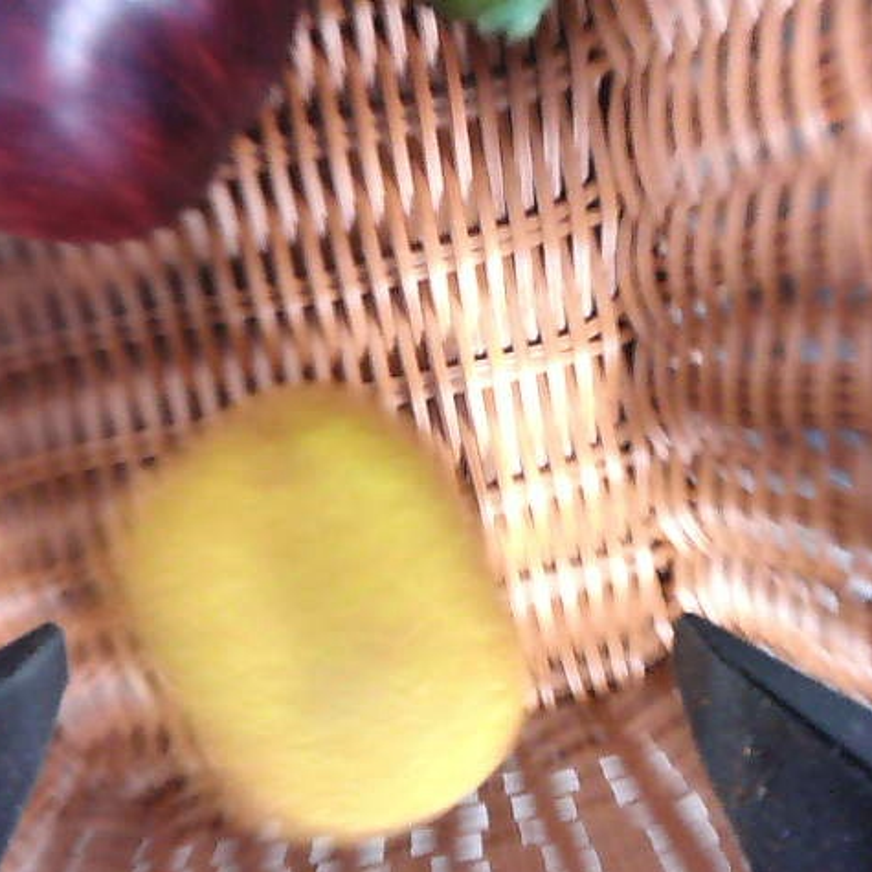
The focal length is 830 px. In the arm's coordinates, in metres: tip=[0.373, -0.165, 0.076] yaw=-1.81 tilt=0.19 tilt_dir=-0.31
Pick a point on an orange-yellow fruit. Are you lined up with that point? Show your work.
Orange-yellow fruit: pixel (325, 615)
Where the gripper would land: (380, 641)
Error right in the picture: about -0.008 m
Error up in the picture: about 0.006 m
Picture right, in the arm's axes = (cos(yaw), sin(yaw)) = (cos(-1.81), sin(-1.81)) = (-0.237, -0.972)
Picture up, in the arm's axes = (-sin(yaw), cos(yaw)) = (0.972, -0.237)
Move = error right * picture right + error up * picture up = -0.008 * (-0.237, -0.972) + 0.006 * (0.972, -0.237) = (0.008, 0.006) m
New position = tip + move = (0.373, -0.165) + (0.008, 0.006) = (0.381, -0.159) m
Distance to move = sqrt(0.008^2 + 0.006^2) = 0.010 m
Lined up (within 0.02 m)? 0.010 < 0.02, so yes
